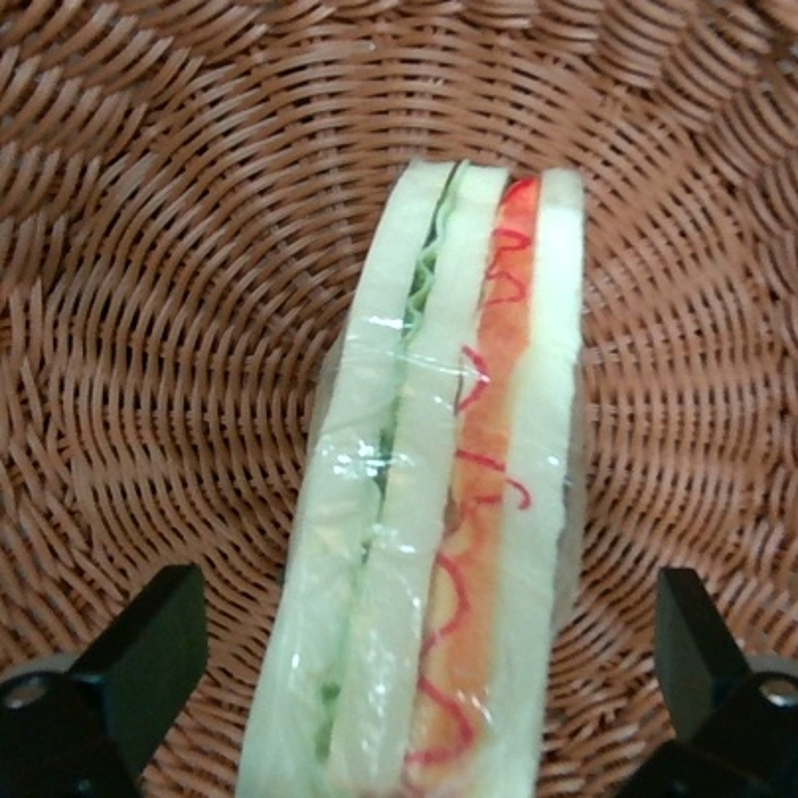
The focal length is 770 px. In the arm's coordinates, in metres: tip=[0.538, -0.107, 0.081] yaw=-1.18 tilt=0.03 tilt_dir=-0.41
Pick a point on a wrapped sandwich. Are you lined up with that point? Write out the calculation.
Wrapped sandwich: pixel (449, 522)
Going straight down, the gripper lands at: (436, 579)
Offset right in the image ~ 0.004 m
Offset up in the image ~ 0.021 m
Image right, in the arm's axes = (cos(yaw), sin(yaw)) = (cos(-1.18), sin(-1.18)) = (0.381, -0.925)
Image up, in the arm's axes = (-sin(yaw), cos(yaw)) = (0.925, 0.381)
Move = offset right * image right + offset up * image up = 0.004 * (0.381, -0.925) + 0.021 * (0.925, 0.381) = (0.021, 0.004) m
Goal = tip + move = (0.538, -0.107) + (0.021, 0.004) = (0.559, -0.103) m
Length of the move = sqrt(0.021**2 + 0.004**2) = 0.021 m
Lined up (within 0.02 m)? 0.021 >= 0.02, so no
